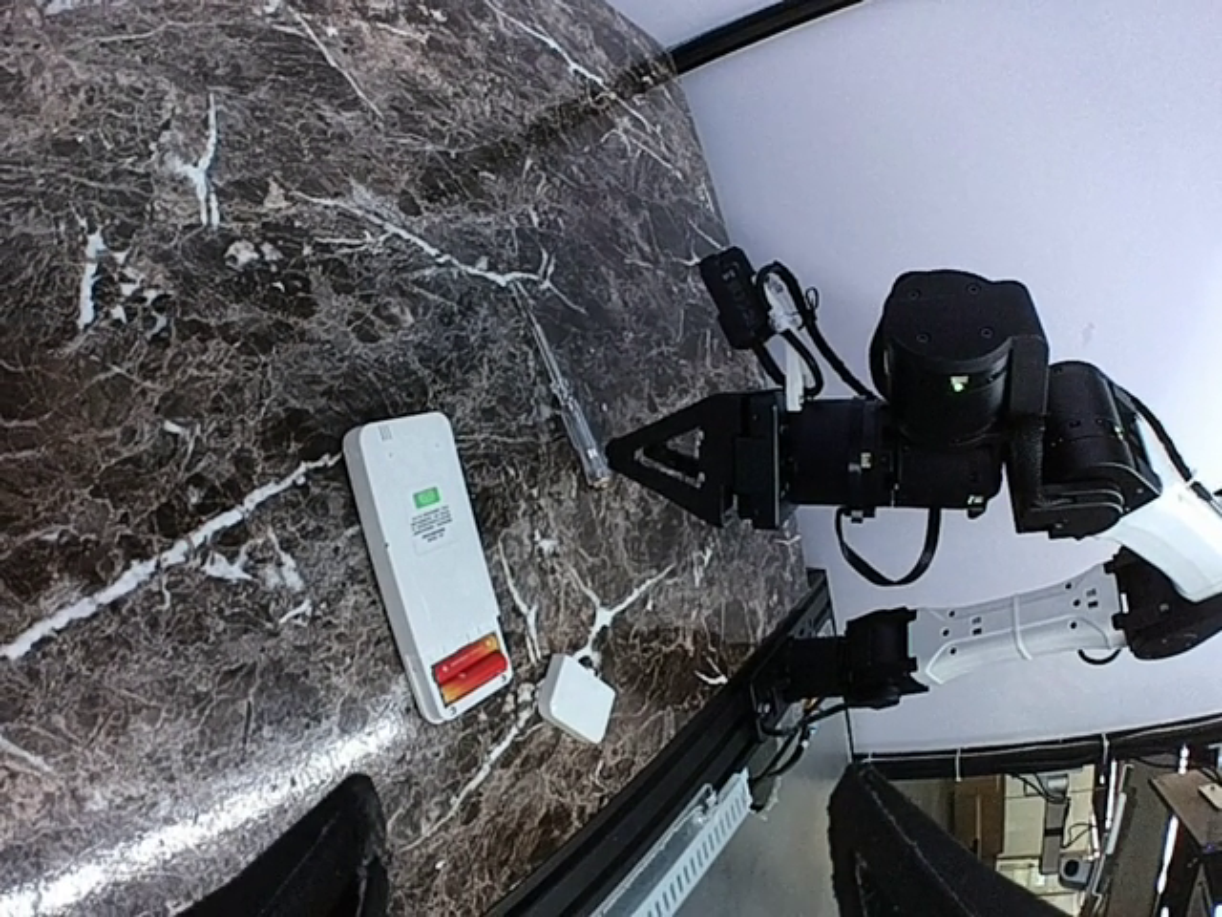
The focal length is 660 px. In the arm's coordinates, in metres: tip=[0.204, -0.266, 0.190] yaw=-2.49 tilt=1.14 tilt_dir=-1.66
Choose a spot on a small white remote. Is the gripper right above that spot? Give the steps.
Small white remote: pixel (405, 469)
Going straight down, the gripper lands at: (188, 710)
Error right in the picture ≈ 0.083 m
Error up in the picture ≈ 0.107 m
Picture right, in the arm's axes = (cos(yaw), sin(yaw)) = (cos(-2.49), sin(-2.49)) = (-0.795, -0.606)
Picture up, in the arm's axes = (-sin(yaw), cos(yaw)) = (0.606, -0.795)
Move = error right * picture right + error up * picture up = 0.083 * (-0.795, -0.606) + 0.107 * (0.606, -0.795) = (-0.001, -0.135) m
Target = tip + move = (0.204, -0.266) + (-0.001, -0.135) = (0.203, -0.401) m
Length of the move = sqrt((-0.001)^2 + (-0.135)^2) = 0.135 m
Lined up (within 0.02 m)? 0.135 >= 0.02, so no
